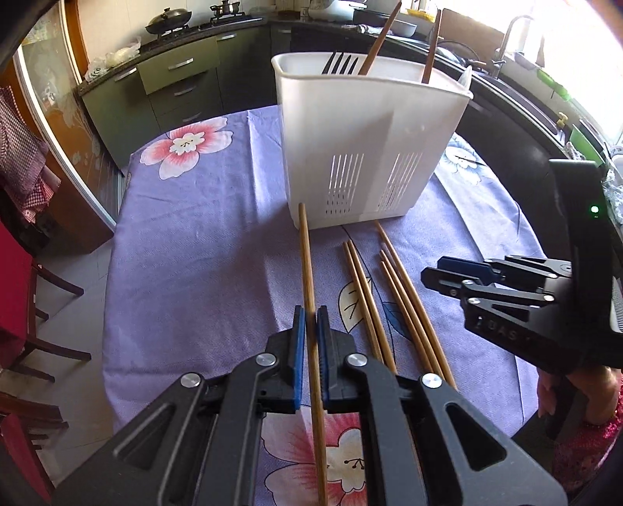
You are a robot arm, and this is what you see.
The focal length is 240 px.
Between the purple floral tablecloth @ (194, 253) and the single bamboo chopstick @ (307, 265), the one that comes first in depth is the single bamboo chopstick.
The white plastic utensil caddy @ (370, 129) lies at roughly 14.0 cm from the camera.
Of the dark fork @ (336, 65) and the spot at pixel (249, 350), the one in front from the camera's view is the dark fork @ (336, 65).
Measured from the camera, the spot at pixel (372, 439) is 4.7 cm away.
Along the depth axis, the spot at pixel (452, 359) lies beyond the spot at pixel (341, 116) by 5.2 cm.
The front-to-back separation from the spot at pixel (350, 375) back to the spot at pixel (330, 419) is 8.1 cm.
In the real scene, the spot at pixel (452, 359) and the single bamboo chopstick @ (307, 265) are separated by 16.7 cm, point to point.
